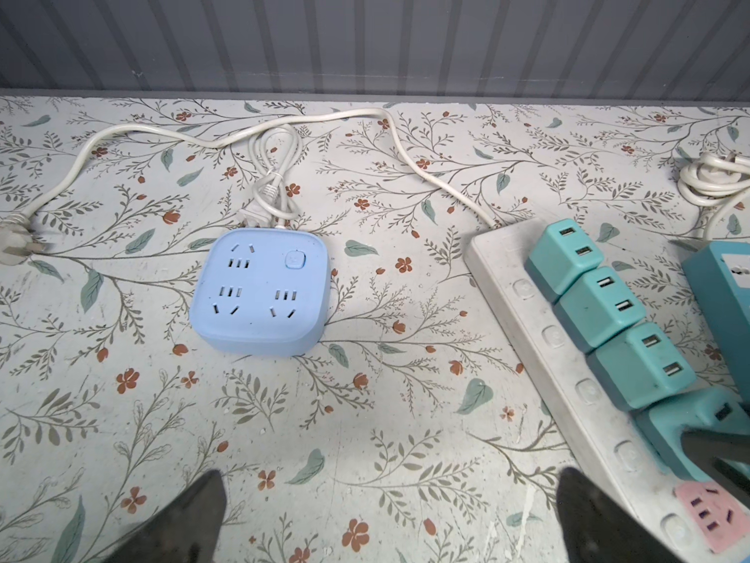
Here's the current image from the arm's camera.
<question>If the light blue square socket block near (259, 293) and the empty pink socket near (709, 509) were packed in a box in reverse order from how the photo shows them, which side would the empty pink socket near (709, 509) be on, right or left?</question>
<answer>left</answer>
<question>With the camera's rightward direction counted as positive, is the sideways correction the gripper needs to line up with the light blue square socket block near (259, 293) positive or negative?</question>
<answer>negative</answer>
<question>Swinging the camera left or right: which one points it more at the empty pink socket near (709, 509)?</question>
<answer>right</answer>
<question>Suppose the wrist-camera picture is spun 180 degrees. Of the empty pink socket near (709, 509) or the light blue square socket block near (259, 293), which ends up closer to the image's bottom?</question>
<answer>the light blue square socket block</answer>
